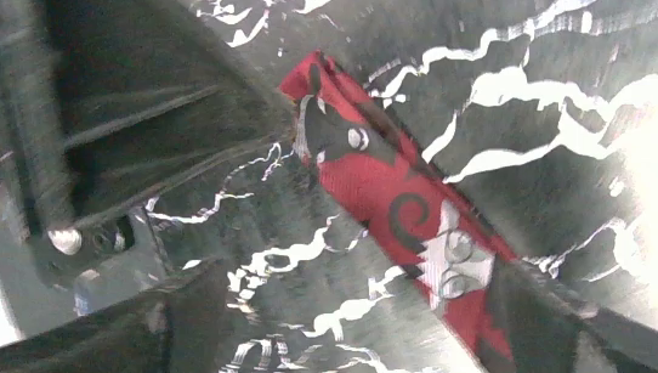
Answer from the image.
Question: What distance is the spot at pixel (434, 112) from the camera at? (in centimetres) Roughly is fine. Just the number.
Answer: 21

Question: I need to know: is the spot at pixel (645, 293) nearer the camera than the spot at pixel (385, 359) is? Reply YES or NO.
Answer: YES

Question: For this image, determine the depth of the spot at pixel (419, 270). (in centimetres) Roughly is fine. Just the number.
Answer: 20

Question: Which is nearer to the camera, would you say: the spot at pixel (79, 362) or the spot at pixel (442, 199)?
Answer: spot at pixel (79, 362)

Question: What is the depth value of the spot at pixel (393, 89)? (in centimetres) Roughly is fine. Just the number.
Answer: 22

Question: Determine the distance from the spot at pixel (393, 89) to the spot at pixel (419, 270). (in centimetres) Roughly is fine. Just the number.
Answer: 7

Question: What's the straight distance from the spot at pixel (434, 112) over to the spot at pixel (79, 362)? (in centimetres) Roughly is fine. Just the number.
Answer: 16

